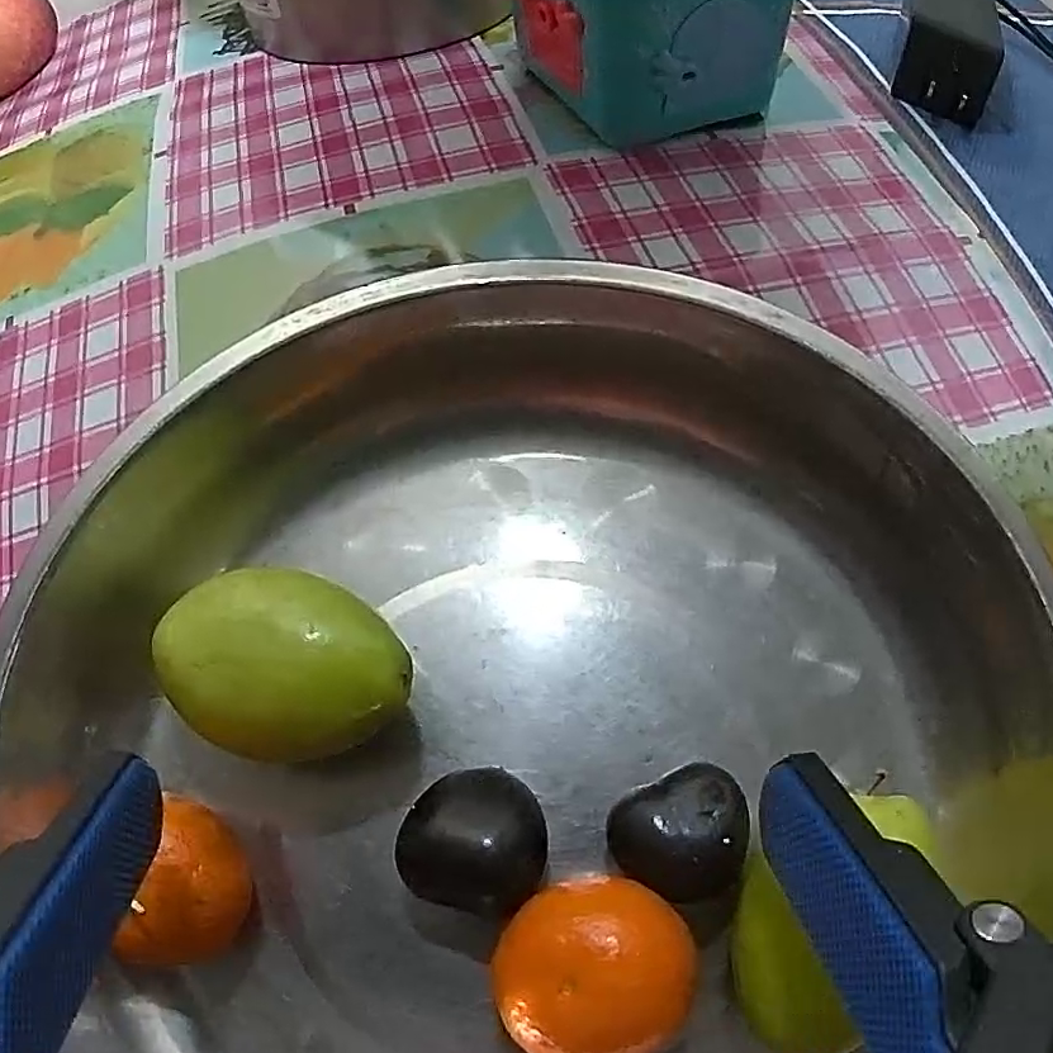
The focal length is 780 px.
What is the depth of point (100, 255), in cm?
23.1
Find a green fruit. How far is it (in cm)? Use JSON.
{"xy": [271, 660], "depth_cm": 13.4}
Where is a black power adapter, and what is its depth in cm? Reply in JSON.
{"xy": [948, 71], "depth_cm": 19.8}
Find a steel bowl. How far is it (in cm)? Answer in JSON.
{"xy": [645, 523], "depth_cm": 17.2}
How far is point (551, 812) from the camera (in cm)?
15.2
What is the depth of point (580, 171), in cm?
21.9
